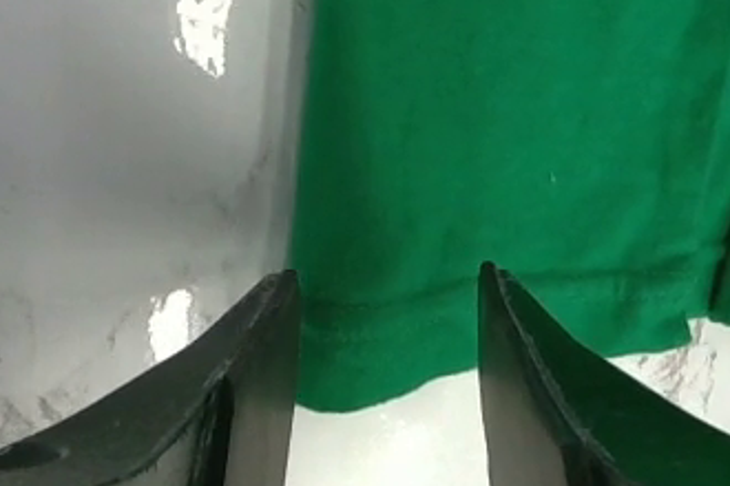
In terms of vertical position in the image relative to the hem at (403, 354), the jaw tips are further up.
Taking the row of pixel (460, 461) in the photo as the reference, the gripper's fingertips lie above it.
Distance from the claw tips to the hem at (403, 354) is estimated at 1.0 inches.
